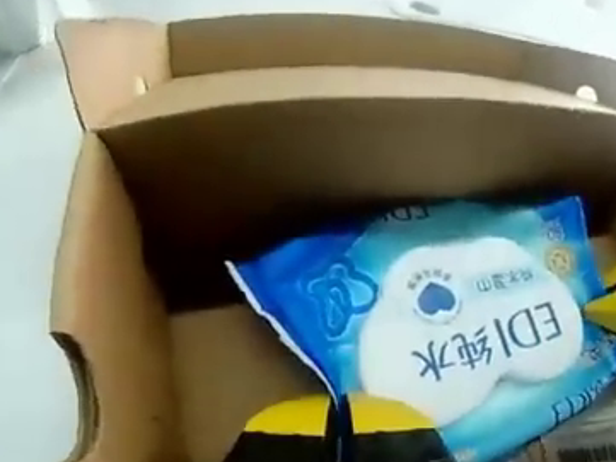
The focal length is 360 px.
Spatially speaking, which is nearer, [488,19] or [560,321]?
[560,321]

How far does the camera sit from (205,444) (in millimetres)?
122

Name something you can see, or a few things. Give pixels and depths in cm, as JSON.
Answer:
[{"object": "blue wet-wipe pack", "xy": [464, 323], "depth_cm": 12.8}, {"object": "open cardboard shoe box", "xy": [106, 340], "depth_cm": 8.0}]

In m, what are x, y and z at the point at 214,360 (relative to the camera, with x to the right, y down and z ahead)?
(-0.040, 0.054, 0.142)

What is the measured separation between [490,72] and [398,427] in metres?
0.29

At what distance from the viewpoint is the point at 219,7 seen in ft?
1.07

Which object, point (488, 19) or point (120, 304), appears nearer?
point (120, 304)

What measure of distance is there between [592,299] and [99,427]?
0.20m

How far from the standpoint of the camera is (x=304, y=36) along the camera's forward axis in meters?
0.22

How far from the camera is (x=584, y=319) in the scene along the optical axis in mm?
133

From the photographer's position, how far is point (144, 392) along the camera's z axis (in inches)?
3.75

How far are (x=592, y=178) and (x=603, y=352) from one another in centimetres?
10.1

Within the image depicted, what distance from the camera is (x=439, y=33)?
23.5 cm

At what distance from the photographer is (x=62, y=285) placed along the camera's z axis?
68mm

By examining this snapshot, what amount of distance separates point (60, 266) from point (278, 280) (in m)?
0.08

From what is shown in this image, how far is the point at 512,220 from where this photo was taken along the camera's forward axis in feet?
0.50

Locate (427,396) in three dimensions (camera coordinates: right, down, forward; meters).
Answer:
(0.041, 0.058, 0.112)

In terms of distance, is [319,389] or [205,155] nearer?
[205,155]
